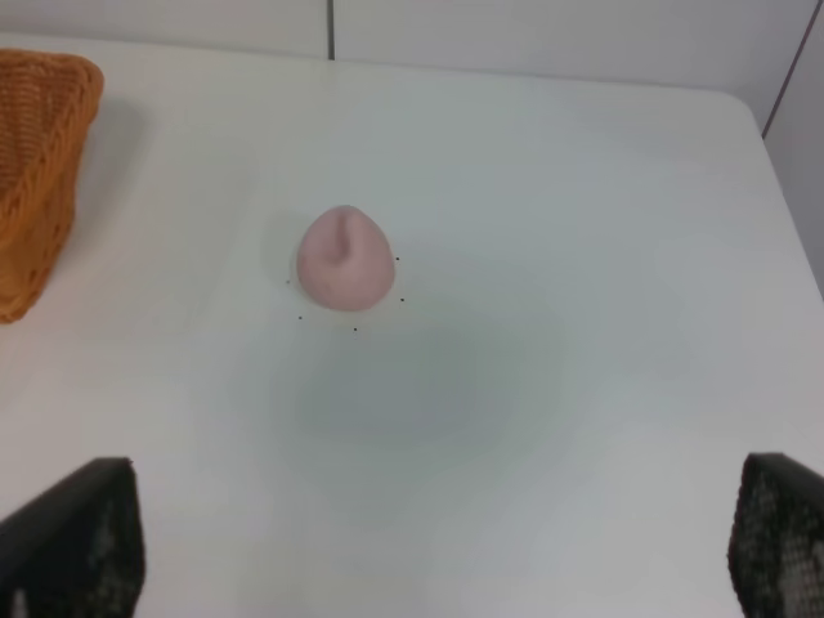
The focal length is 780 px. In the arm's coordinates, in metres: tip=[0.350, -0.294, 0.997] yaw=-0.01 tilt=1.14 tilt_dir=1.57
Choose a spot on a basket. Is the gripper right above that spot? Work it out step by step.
Basket: at (39, 169)
Where the gripper would land: below the picture
Gap right in the picture ≈ -0.209 m
Gap up in the picture ≈ 0.309 m
Picture right, in the arm's axes = (cos(yaw), sin(yaw)) = (cos(-0.01), sin(-0.01)) = (1.000, -0.010)
Picture up, in the arm's axes = (-sin(yaw), cos(yaw)) = (0.010, 1.000)
Move = gap right × picture right + gap up × picture up = -0.209 × (1.000, -0.010) + 0.309 × (0.010, 1.000) = (-0.206, 0.311) m
Goal = tip + move = (0.350, -0.294) + (-0.206, 0.311) = (0.144, 0.017) m
Length of the move = √((-0.206)² + 0.311²) = 0.373 m
Lined up (within 0.02 m)? 0.373 ≥ 0.02, so no
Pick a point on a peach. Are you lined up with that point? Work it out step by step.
Peach: at (345, 258)
Where the gripper would land: below the picture
Gap right in the picture ≈ -0.040 m
Gap up in the picture ≈ 0.297 m
Picture right, in the arm's axes = (cos(yaw), sin(yaw)) = (cos(-0.01), sin(-0.01)) = (1.000, -0.010)
Picture up, in the arm's axes = (-sin(yaw), cos(yaw)) = (0.010, 1.000)
Move = gap right × picture right + gap up × picture up = -0.040 × (1.000, -0.010) + 0.297 × (0.010, 1.000) = (-0.037, 0.297) m
Goal = tip + move = (0.350, -0.294) + (-0.037, 0.297) = (0.313, 0.003) m
Length of the move = √((-0.037)² + 0.297²) = 0.299 m
Lined up (within 0.02 m)? 0.299 ≥ 0.02, so no
